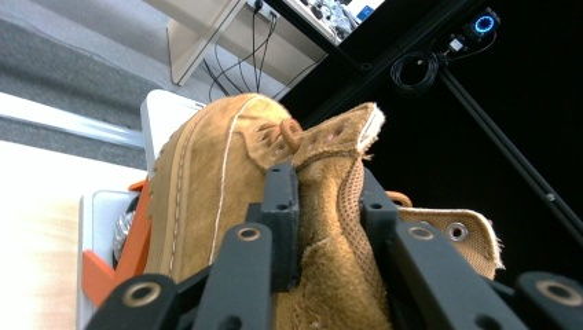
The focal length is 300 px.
| sensor-to-spot at (431, 28) distance | 92.6 centimetres |
| depth to the spot at (191, 68) | 151.7 centimetres |
| shallower of the spot at (497, 138) and the spot at (15, 242) | the spot at (15, 242) |
| measured depth of the spot at (517, 95) | 82.2 centimetres |
